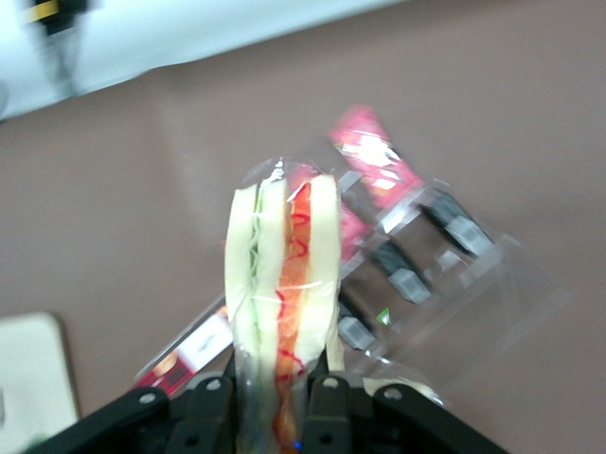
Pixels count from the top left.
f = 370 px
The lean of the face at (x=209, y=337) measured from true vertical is 88°.
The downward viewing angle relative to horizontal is 80°.
